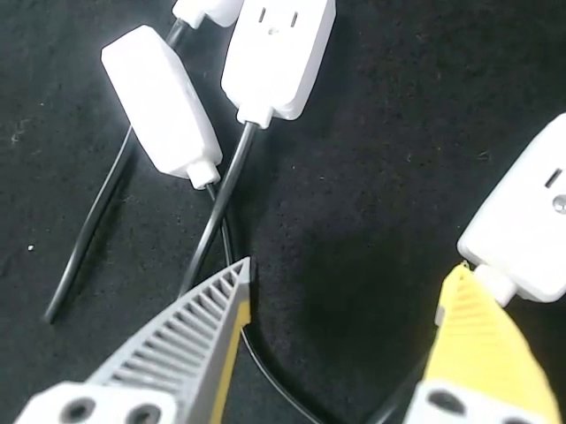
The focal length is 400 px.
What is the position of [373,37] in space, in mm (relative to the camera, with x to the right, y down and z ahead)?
(38, -64, 153)

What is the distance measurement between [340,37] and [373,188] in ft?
0.200

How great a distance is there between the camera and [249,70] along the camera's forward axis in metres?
0.141

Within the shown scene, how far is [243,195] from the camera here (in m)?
0.155

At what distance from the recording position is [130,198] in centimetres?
16.6

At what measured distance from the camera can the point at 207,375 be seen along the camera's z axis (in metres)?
0.083

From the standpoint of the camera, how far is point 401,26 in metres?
0.151

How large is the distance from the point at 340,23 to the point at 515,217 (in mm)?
95

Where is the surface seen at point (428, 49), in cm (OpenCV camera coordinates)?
(5.6, -5.8, 14.7)

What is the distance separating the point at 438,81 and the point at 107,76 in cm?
13.7

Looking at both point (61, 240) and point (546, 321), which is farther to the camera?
point (61, 240)

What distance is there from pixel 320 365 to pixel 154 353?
0.235 ft

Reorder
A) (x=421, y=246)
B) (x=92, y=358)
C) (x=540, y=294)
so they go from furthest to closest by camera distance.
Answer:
(x=92, y=358) > (x=421, y=246) > (x=540, y=294)

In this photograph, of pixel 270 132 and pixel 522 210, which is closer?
pixel 522 210

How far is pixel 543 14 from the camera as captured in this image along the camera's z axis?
14.0cm

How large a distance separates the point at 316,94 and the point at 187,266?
8.2 cm

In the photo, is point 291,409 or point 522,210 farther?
point 291,409

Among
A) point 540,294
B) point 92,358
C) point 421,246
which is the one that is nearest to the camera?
point 540,294

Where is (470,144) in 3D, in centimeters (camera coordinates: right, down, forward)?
(6.8, -2.2, 13.9)

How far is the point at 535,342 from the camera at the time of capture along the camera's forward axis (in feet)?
0.412

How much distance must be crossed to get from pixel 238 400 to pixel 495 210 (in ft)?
0.348

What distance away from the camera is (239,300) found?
0.110 meters

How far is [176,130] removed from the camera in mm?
137
